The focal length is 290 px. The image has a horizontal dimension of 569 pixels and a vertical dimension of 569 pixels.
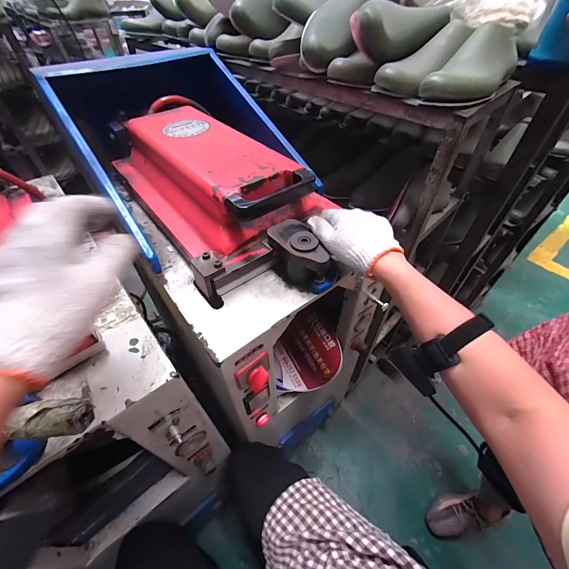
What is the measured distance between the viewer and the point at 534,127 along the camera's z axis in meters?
0.59

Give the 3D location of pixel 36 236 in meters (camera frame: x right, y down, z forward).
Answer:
(-0.185, -0.036, 0.215)

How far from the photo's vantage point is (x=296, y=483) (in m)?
0.55

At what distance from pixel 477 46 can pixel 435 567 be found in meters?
1.35

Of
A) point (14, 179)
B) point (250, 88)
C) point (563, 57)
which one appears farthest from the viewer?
point (250, 88)

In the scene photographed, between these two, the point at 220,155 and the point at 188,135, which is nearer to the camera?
the point at 220,155

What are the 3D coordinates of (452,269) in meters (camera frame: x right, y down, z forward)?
(0.529, -0.046, 0.907)

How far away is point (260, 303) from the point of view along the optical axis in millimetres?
452

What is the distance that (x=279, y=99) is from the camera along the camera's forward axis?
1.14 m

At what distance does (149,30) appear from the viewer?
896mm

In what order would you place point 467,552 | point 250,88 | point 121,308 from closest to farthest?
point 121,308 < point 467,552 < point 250,88

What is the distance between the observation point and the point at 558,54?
50.4 centimetres

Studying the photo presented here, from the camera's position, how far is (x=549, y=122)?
56.2 centimetres

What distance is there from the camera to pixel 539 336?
23.36 inches

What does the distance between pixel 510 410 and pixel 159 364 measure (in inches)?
16.05

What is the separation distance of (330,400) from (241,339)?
714 millimetres

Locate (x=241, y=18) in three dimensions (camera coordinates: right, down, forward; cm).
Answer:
(-10.1, -62.2, 67.4)

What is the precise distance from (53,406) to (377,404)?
1143mm

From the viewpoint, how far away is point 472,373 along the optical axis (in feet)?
1.04

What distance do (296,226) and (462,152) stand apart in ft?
1.76

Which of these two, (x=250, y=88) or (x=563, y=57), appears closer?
(x=563, y=57)

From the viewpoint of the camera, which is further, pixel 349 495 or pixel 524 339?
pixel 349 495

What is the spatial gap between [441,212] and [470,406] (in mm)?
533
